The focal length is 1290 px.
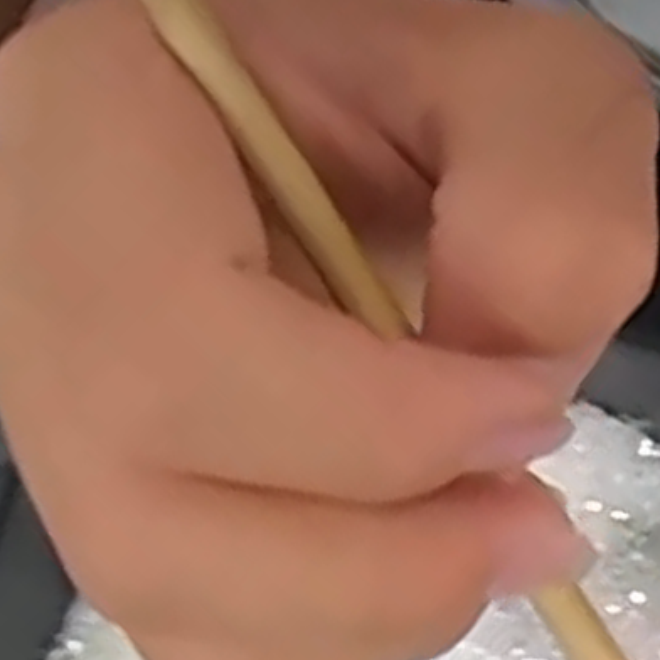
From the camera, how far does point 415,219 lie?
0.519 feet

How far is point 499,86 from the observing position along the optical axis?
0.148m

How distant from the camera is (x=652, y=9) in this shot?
43.5cm

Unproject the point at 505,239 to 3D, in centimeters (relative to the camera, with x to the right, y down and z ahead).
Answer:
(1.8, -0.9, 13.2)

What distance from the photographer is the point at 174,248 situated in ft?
0.400

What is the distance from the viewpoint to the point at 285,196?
0.143 metres

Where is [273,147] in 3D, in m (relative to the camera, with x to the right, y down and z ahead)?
(-0.006, -0.020, 0.141)

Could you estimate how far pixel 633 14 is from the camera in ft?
1.436

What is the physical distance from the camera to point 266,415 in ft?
0.401

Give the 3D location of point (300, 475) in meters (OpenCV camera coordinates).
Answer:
(-0.003, 0.014, 0.125)

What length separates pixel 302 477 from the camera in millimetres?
125

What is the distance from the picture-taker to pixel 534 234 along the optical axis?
13.1 centimetres

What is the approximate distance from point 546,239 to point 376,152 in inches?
1.24
